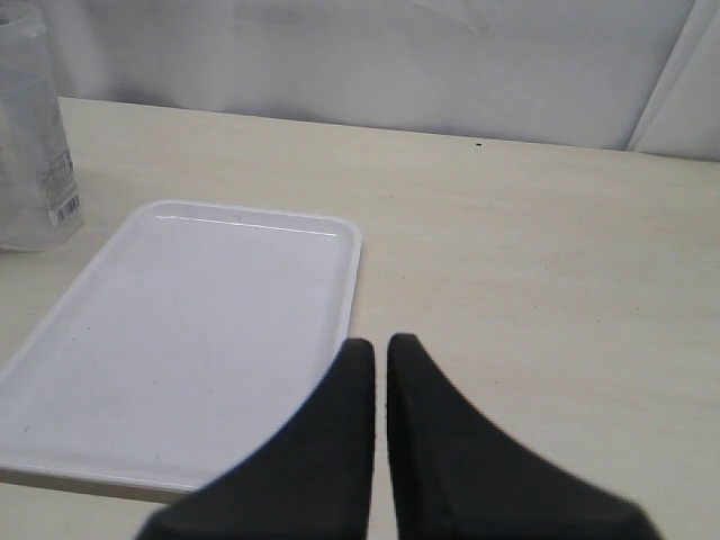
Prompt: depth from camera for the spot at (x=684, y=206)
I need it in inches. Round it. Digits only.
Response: 22

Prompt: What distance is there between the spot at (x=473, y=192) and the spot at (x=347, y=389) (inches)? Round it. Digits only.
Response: 19

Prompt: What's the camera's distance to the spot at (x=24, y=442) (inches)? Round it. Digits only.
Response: 11

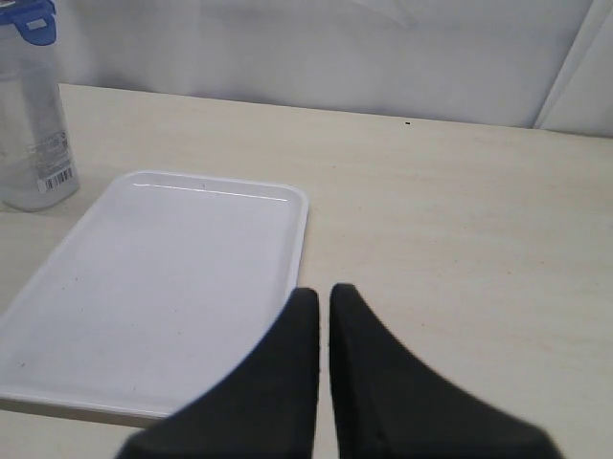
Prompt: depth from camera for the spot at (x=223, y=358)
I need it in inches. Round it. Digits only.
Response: 12

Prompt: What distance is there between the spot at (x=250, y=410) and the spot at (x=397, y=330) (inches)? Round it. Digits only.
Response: 10

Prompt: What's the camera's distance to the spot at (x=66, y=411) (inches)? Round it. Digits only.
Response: 11

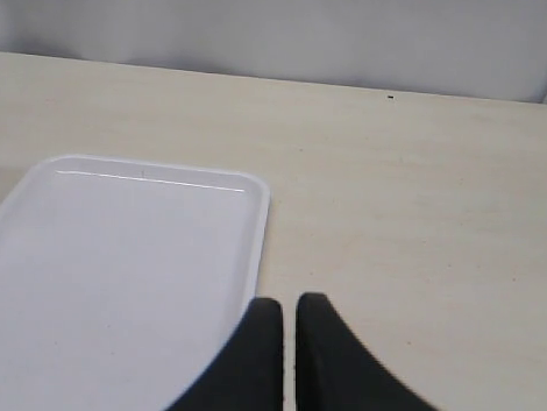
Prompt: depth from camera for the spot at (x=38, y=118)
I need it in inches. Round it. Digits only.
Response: 21

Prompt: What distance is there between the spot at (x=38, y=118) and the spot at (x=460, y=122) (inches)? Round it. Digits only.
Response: 17

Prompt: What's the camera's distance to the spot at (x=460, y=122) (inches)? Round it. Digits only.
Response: 24

